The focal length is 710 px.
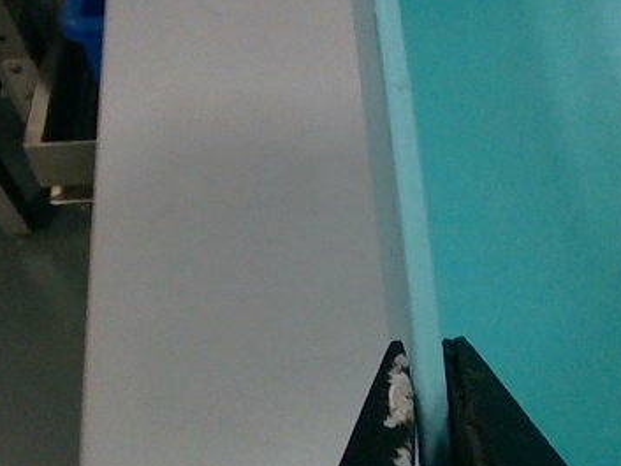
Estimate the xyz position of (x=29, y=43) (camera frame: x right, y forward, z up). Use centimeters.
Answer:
(-33.4, 86.4, 22.7)

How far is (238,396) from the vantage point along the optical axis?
0.317 metres

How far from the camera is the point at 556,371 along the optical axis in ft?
0.591

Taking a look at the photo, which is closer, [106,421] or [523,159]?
[523,159]

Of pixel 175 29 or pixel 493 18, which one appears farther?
pixel 175 29

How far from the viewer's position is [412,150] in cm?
9.0

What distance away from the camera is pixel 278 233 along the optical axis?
34.7 centimetres

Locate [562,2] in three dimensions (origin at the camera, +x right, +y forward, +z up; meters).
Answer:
(0.076, 0.207, 0.070)

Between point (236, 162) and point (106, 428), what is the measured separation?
0.135 metres

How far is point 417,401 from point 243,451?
23.6cm

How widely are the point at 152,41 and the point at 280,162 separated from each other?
0.334ft

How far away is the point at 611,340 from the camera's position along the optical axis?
0.183m

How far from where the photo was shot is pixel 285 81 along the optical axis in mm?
354

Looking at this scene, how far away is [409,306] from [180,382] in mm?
248

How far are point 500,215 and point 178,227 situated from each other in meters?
0.202

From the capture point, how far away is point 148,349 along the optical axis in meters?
0.330

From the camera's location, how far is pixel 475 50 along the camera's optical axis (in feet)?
0.666

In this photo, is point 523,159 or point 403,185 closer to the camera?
point 403,185

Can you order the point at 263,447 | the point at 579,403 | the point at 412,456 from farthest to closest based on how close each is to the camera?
the point at 263,447 > the point at 579,403 > the point at 412,456

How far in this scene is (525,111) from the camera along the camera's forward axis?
19.9 cm

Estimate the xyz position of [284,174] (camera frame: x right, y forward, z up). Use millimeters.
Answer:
(-13, 353, 29)

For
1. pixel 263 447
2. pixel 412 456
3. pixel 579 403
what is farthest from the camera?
pixel 263 447

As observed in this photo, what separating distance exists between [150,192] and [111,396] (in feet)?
0.337
